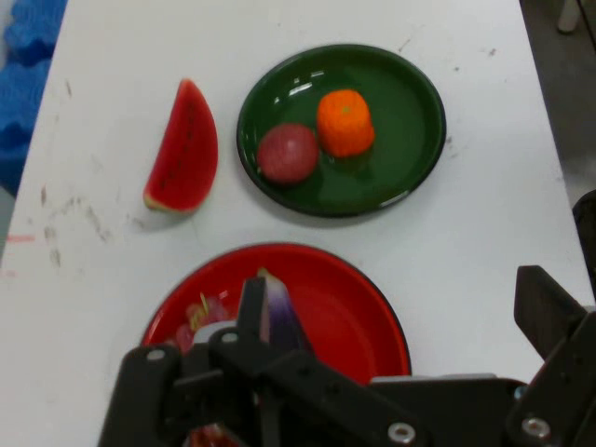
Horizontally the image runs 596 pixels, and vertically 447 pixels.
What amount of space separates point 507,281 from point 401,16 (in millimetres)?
362

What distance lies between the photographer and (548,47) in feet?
4.552

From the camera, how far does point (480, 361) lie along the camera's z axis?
19.86 inches

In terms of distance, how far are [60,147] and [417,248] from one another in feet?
1.420

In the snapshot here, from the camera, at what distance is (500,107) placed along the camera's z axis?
0.626 m

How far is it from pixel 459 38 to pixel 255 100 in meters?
0.257

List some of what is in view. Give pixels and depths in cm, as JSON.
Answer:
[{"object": "green plate", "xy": [400, 159], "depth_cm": 60.4}]

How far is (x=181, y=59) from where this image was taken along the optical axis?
2.361 feet

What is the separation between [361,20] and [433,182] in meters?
0.248

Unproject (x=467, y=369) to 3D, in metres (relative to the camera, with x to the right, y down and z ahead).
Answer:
(0.149, 0.130, 0.503)

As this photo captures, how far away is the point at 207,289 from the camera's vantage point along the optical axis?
21.40 inches

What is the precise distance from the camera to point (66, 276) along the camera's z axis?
595 millimetres

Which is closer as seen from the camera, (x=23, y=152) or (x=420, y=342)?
(x=420, y=342)

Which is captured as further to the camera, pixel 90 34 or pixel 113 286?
pixel 90 34

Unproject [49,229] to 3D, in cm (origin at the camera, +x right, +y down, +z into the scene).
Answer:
(-27.3, 0.7, 62.4)

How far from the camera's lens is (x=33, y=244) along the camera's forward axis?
617 millimetres

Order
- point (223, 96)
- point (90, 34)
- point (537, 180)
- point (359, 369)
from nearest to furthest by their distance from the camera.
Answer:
point (359, 369) → point (537, 180) → point (223, 96) → point (90, 34)

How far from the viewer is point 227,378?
0.421 feet
